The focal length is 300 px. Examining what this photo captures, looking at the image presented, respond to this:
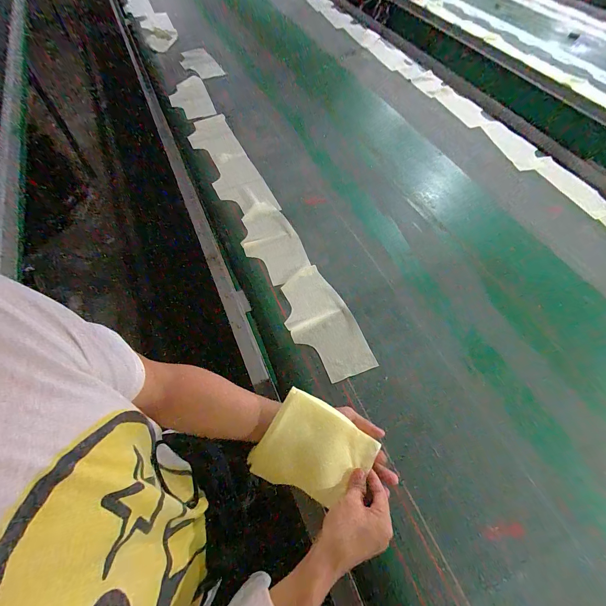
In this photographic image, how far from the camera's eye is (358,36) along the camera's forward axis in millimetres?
1717

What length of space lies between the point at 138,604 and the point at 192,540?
10.9 centimetres

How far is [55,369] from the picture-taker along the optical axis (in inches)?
8.68

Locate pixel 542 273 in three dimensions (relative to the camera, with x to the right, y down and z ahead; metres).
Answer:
(0.740, -0.090, 0.928)

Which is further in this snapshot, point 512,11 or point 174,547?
point 512,11

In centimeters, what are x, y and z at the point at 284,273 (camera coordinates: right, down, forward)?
(-4.7, -7.5, 76.4)

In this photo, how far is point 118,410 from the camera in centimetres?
27.7

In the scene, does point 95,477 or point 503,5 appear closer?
point 95,477

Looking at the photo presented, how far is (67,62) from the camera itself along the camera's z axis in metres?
0.296

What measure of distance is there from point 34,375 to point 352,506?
0.368 metres

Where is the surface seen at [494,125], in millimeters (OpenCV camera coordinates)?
(749, -694, 1178)

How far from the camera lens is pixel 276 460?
448 millimetres

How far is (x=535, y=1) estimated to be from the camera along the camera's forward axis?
181.1 centimetres

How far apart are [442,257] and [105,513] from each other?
3.151 feet

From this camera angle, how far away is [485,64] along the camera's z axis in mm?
1650

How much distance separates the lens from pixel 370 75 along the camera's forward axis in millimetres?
1146

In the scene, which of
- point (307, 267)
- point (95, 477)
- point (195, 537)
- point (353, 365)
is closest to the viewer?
point (95, 477)

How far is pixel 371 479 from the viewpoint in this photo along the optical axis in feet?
1.400

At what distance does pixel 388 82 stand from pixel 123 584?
151.2 centimetres

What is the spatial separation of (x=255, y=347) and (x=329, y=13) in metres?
1.870

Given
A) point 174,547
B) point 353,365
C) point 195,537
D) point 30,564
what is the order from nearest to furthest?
point 30,564 < point 174,547 < point 195,537 < point 353,365

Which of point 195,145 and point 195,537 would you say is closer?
point 195,537

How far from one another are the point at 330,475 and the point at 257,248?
22.20 inches
